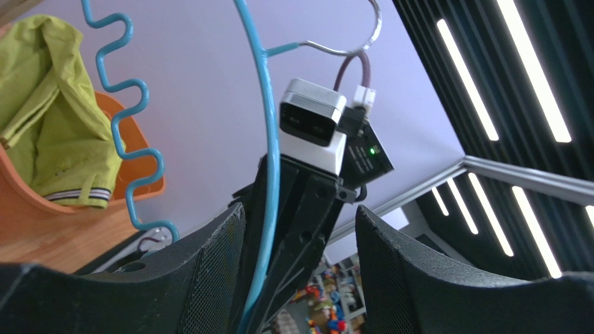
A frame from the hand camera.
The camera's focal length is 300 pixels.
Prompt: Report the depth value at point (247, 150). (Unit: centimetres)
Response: 89.3 centimetres

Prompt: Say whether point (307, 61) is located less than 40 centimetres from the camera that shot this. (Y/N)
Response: N

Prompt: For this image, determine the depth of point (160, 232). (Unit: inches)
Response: 36.6 inches

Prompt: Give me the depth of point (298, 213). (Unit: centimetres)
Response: 21.3 centimetres

